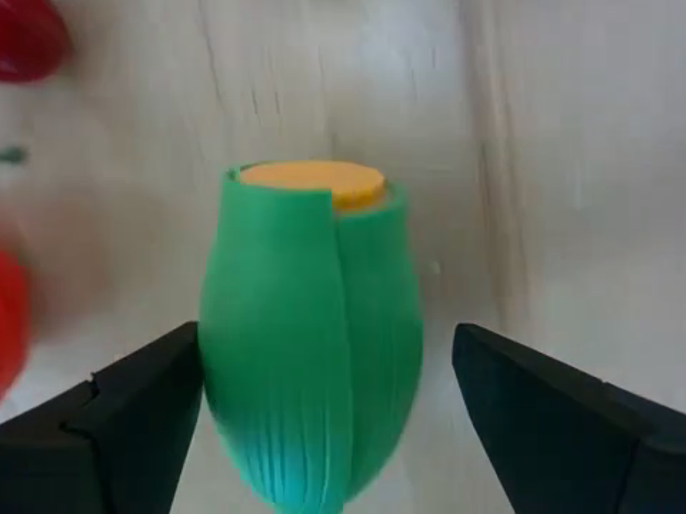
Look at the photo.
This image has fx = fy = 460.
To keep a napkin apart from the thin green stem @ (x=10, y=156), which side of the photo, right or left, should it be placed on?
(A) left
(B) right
(B)
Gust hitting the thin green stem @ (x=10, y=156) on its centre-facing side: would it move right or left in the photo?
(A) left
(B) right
(A)
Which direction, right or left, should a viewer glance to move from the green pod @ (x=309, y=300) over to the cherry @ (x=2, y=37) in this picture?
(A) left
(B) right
(A)
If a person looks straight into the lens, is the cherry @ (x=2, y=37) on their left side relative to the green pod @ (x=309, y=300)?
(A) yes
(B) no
(B)
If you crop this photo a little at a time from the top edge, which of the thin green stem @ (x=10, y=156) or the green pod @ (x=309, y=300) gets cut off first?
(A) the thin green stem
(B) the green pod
(A)
